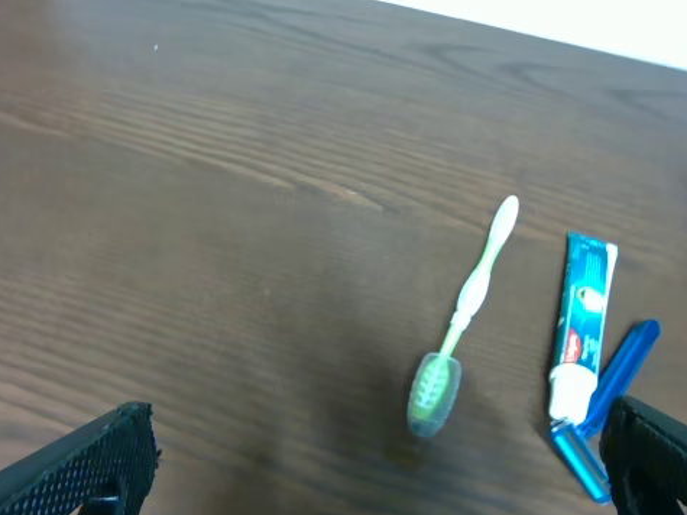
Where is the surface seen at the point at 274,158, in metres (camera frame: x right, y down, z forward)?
(-0.049, -0.070, 0.338)

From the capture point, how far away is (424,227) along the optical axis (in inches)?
12.07

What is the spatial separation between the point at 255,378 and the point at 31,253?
147 millimetres

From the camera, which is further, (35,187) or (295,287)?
(35,187)

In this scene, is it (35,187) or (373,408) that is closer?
(373,408)

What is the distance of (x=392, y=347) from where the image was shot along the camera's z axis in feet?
0.81

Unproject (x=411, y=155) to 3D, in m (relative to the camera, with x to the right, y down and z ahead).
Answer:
(0.052, -0.078, 0.356)

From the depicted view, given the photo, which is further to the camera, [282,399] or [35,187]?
[35,187]

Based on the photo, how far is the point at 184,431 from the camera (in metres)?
0.21

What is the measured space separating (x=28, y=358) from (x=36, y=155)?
0.15m

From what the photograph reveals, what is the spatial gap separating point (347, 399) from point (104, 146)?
0.24 m

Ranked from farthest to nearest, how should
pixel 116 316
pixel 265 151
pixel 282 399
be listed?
pixel 265 151 > pixel 116 316 > pixel 282 399

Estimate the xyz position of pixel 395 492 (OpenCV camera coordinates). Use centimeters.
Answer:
(2.3, 10.1, 20.0)

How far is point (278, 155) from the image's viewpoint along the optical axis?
34.1cm

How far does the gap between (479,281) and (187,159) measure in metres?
0.21

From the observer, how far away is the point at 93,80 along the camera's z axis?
1.248ft

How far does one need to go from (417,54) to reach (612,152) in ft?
0.68

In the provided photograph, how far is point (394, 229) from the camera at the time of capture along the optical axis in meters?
0.30

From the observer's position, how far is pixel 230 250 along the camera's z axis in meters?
0.28

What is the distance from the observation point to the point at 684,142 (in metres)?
0.41

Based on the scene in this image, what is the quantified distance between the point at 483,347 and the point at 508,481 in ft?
0.22

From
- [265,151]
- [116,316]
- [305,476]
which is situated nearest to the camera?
[305,476]

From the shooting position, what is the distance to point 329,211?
30.8 cm
